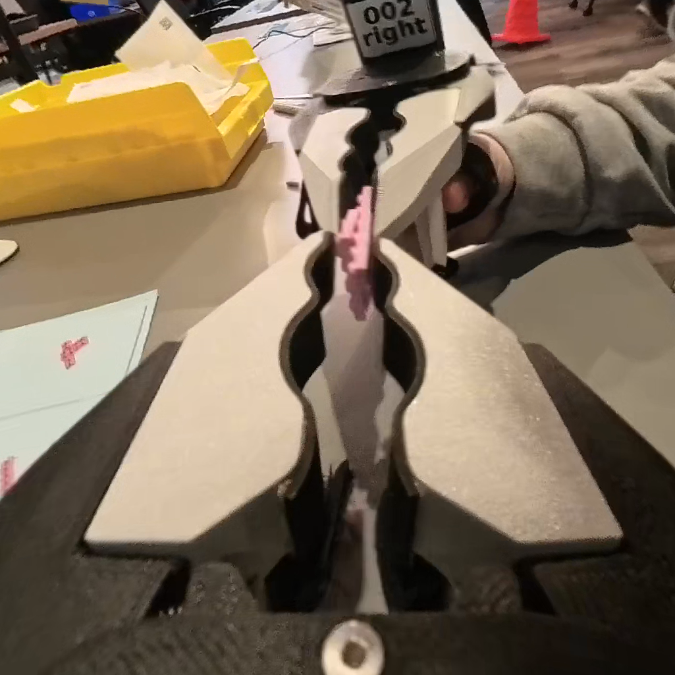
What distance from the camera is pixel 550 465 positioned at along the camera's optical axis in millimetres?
74

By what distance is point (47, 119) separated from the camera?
47.8 centimetres

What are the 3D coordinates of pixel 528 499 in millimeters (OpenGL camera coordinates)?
(25, -21, -70)

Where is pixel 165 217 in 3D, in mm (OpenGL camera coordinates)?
(-154, 112, -482)

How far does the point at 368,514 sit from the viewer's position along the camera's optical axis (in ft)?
0.674

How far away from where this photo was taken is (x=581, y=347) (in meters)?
0.247

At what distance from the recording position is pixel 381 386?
25.5cm

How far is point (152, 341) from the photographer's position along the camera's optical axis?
0.329 m

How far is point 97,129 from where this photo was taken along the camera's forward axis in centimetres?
48.2

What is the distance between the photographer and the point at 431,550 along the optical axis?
7.5 cm

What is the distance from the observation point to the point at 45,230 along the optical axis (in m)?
0.523

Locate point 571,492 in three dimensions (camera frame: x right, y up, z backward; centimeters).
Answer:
(3.1, -2.0, -7.1)
